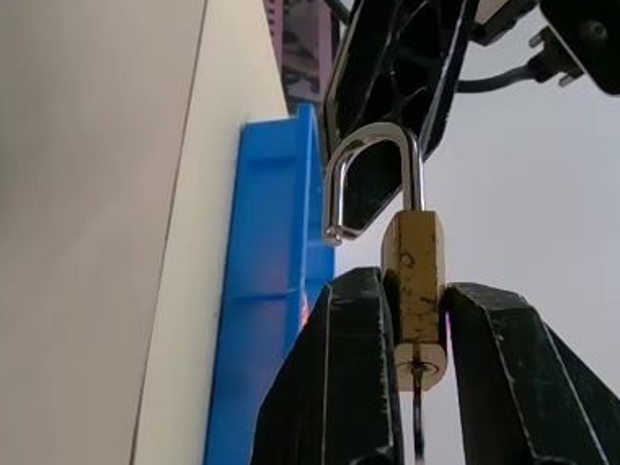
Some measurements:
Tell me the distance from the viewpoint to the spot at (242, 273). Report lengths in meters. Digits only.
0.444
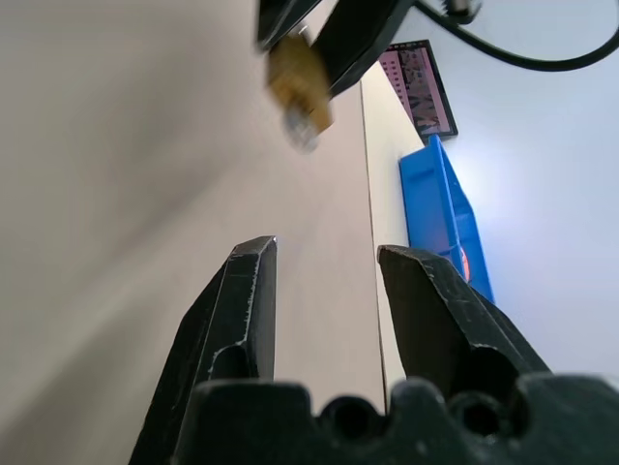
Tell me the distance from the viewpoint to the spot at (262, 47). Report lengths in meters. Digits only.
0.122
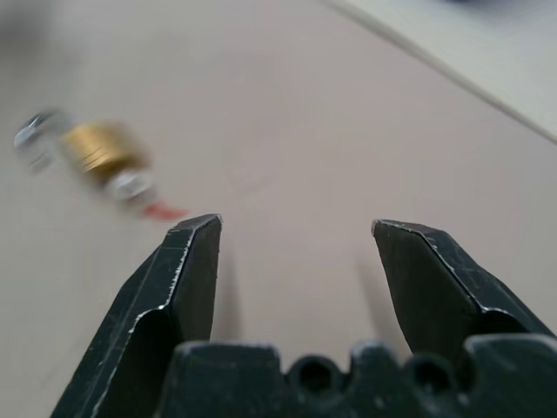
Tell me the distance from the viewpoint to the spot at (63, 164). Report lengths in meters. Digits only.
0.146
